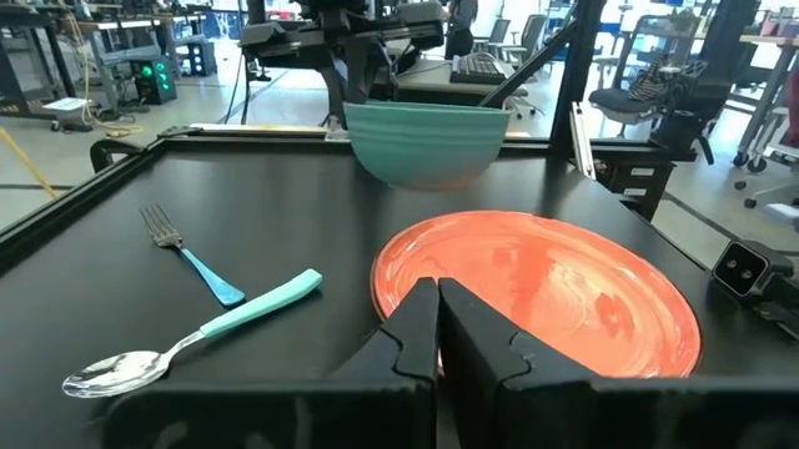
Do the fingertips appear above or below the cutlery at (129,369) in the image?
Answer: above
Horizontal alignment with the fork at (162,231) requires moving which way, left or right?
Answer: left
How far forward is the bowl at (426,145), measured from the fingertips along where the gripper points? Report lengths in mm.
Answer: 211 mm
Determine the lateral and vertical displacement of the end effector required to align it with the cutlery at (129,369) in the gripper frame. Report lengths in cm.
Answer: 19.8 cm left, 13.0 cm down
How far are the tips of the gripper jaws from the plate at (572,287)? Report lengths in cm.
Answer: 30.8 cm
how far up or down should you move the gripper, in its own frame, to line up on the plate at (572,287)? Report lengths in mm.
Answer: 126 mm down
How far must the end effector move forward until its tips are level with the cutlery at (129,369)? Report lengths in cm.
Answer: 12.8 cm
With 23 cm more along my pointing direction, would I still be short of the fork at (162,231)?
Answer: yes
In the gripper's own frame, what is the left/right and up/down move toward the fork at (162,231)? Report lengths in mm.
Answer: 285 mm left, 105 mm down
